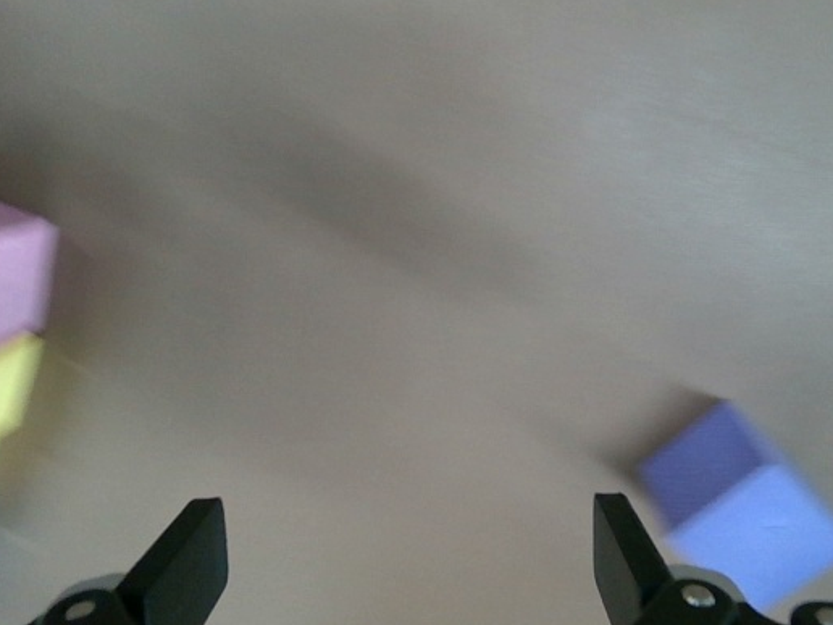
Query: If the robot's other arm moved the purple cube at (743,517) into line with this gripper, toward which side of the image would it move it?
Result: left
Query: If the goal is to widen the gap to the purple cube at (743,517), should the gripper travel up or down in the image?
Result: up
